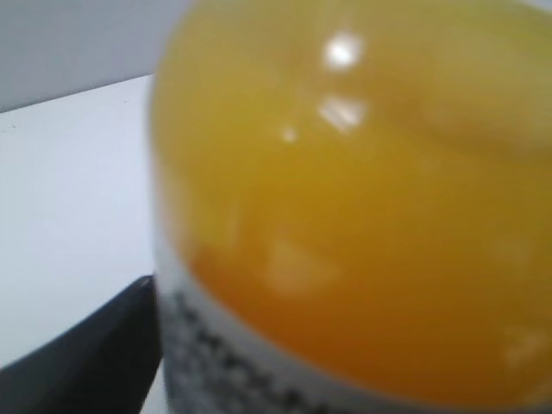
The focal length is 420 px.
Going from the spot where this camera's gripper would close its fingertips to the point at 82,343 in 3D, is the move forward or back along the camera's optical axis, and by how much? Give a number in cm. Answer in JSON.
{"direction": "back", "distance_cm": 3.8}

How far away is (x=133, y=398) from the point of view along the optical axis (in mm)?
100

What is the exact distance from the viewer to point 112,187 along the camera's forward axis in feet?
0.70

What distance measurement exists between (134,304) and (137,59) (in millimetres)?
232

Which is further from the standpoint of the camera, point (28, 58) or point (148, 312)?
point (28, 58)

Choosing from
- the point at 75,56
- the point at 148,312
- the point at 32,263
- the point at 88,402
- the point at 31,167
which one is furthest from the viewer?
the point at 75,56

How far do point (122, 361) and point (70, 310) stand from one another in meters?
0.08

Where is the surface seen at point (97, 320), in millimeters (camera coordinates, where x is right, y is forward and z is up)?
(-39, 92, -27)

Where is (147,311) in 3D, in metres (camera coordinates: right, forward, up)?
(-0.033, 0.106, -0.029)

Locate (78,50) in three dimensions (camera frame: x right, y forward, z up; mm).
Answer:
(-125, 267, 91)

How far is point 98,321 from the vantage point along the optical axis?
0.09 metres

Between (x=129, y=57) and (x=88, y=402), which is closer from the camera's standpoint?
(x=88, y=402)

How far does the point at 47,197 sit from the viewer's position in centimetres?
20.2

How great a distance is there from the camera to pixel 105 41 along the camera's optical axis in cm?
27.1

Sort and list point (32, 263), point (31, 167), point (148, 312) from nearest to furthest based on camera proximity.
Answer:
point (148, 312) → point (32, 263) → point (31, 167)

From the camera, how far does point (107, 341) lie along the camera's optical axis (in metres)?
0.09

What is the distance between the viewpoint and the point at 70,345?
3.21 inches

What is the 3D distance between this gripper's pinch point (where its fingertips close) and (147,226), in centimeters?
10.1

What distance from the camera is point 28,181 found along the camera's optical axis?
208 millimetres

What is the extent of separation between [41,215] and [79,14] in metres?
0.13

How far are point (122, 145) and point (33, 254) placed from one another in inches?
3.34

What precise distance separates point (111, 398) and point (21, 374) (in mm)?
23

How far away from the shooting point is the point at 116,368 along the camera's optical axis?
3.57 inches

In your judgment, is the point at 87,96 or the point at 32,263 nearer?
the point at 32,263

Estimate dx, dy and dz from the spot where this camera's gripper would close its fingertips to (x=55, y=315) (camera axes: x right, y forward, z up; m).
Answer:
(-0.084, 0.036, -0.011)
